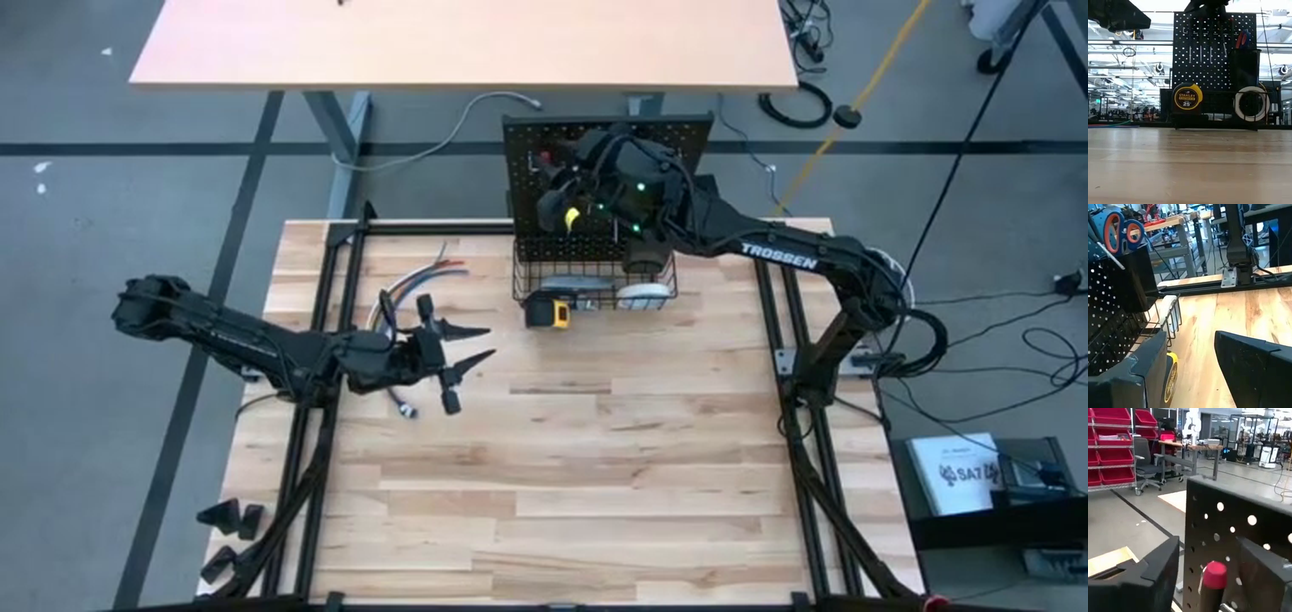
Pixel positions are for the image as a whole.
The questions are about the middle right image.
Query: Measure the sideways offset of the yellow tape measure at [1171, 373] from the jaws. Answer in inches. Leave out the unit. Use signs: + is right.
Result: -0.8
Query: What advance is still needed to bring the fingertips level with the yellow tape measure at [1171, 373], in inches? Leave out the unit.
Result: 4.8
